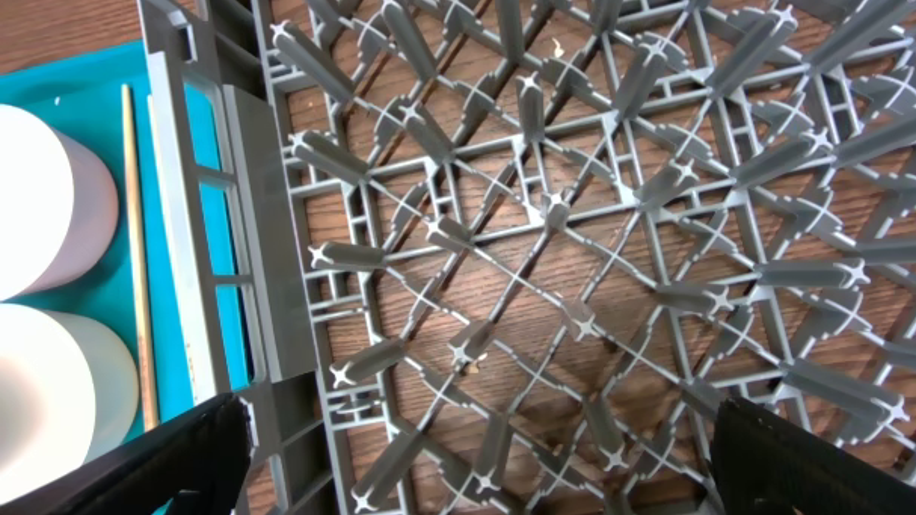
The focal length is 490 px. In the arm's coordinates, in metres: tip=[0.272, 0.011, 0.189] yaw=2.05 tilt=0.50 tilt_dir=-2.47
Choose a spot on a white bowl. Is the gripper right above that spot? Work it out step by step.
White bowl: pixel (58, 192)
Spot straight below the gripper: (514, 323)
Offset right in the image ≈ -0.263 m
Offset up in the image ≈ 0.073 m
Image right, in the arm's axes = (cos(yaw), sin(yaw)) = (cos(2.05), sin(2.05)) = (-0.461, 0.887)
Image up, in the arm's axes = (-sin(yaw), cos(yaw)) = (-0.887, -0.461)
Move = offset right × image right + offset up × image up = -0.263 × (-0.461, 0.887) + 0.073 × (-0.887, -0.461) = (0.056, -0.267) m
New position = tip + move = (0.272, 0.011) + (0.056, -0.267) = (0.328, -0.256) m
Length of the move = √(0.056² + (-0.267)²) = 0.273 m
Lined up (within 0.02 m)? 0.273 ≥ 0.02, so no
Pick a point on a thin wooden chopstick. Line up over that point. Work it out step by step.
Thin wooden chopstick: pixel (132, 177)
Spot straight below the gripper: (514, 323)
Offset right in the image ≈ -0.255 m
Offset up in the image ≈ 0.091 m
Image right, in the arm's axes = (cos(yaw), sin(yaw)) = (cos(2.05), sin(2.05)) = (-0.461, 0.887)
Image up, in the arm's axes = (-sin(yaw), cos(yaw)) = (-0.887, -0.461)
Move = offset right × image right + offset up × image up = -0.255 × (-0.461, 0.887) + 0.091 × (-0.887, -0.461) = (0.037, -0.268) m
New position = tip + move = (0.272, 0.011) + (0.037, -0.268) = (0.309, -0.257) m
Length of the move = √(0.037² + (-0.268)²) = 0.271 m
Lined up before moving (within 0.02 m)? 0.271 ≥ 0.02, so no
